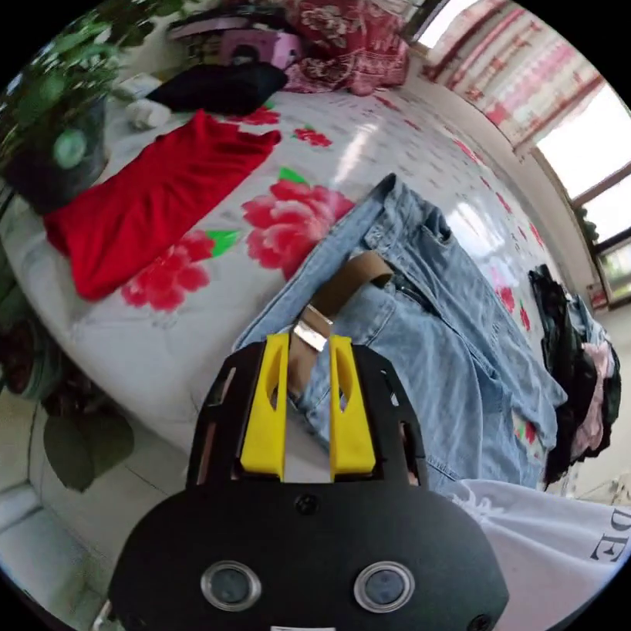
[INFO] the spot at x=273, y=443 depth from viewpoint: 6.3 centimeters
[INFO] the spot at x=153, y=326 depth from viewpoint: 17.5 centimeters
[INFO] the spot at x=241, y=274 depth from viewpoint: 22.4 centimeters
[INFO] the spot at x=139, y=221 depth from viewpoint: 18.1 centimeters
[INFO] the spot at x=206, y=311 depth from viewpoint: 19.9 centimeters
